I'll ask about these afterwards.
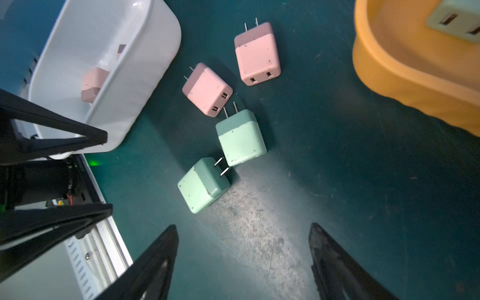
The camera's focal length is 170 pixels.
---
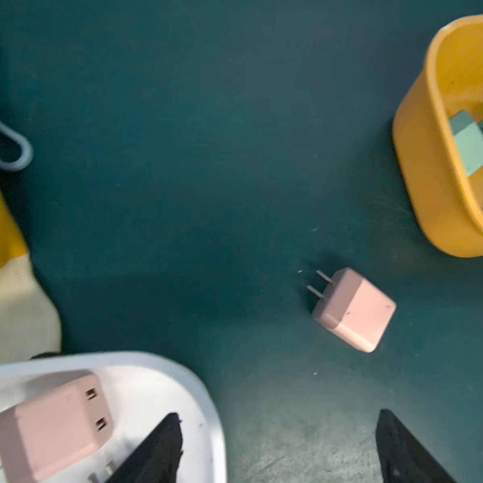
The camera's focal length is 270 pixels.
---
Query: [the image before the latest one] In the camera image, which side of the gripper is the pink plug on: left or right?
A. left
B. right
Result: A.
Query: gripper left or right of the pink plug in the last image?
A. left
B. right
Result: A.
